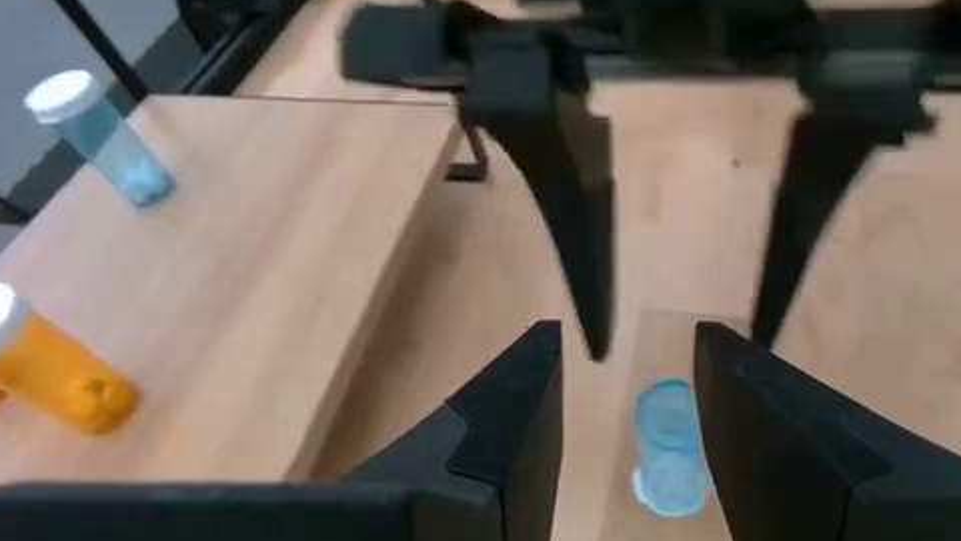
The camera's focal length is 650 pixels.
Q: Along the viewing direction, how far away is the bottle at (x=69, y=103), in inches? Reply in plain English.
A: Somewhere near 10.3 inches.
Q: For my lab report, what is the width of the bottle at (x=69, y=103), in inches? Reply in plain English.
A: It's about 0.9 inches across.
